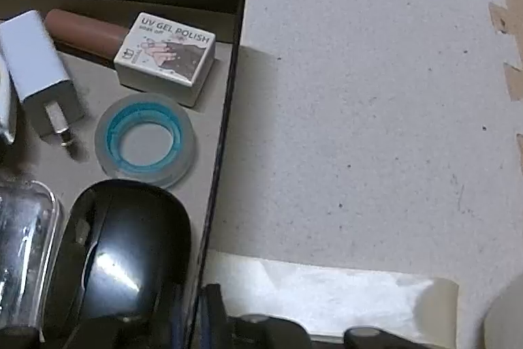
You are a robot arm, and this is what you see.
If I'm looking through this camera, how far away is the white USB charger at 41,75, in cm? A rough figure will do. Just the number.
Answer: 20
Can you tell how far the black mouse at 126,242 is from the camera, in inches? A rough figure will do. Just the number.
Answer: 7
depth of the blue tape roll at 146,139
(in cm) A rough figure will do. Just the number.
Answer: 23
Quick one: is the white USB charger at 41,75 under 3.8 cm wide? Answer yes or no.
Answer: yes
